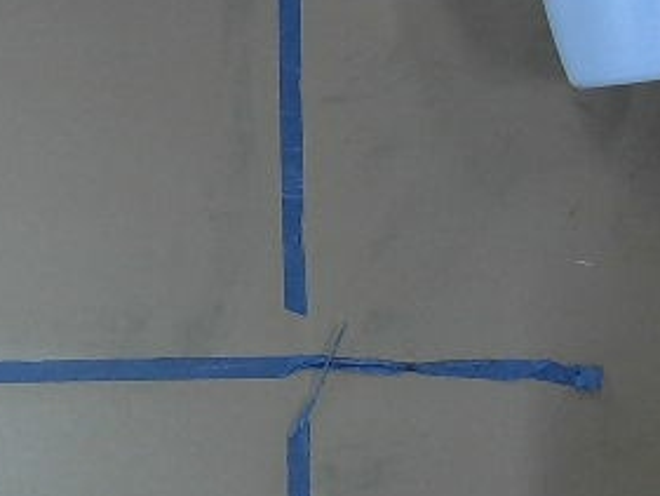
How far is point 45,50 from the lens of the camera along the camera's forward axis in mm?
480

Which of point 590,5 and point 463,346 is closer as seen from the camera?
point 590,5

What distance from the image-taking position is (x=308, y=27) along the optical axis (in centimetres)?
49.2

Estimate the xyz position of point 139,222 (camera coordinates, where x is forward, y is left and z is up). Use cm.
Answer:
(48.5, 8.6, 1.2)

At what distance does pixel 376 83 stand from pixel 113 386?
0.593ft

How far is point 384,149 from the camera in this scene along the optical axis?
1.630ft

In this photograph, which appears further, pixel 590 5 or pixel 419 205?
pixel 419 205

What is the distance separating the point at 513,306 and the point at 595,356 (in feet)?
0.140

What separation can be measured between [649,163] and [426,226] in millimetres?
104

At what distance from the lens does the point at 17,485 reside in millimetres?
481

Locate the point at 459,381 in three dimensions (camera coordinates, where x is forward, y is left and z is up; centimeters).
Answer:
(50.2, -5.7, -6.0)

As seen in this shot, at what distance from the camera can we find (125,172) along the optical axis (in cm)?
48.4

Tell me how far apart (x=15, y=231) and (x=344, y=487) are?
18.8 cm

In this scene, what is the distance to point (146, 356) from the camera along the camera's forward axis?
487mm

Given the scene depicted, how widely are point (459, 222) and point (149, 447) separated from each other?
0.566 ft

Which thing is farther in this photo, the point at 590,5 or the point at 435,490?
the point at 435,490

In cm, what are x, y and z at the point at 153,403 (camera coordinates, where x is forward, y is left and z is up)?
(48.7, 7.9, -7.0)

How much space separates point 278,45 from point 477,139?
0.099 meters

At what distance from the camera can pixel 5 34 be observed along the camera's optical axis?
0.478m

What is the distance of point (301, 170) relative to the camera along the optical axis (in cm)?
49.3

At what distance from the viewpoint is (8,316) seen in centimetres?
48.0
